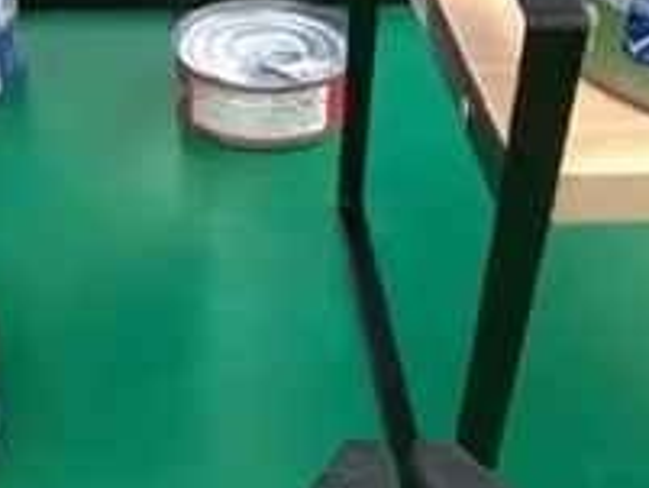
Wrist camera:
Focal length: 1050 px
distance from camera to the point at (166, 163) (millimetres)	466
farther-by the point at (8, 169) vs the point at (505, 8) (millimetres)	201
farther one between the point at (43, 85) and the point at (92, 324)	point at (43, 85)
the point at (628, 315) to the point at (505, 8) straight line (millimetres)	177
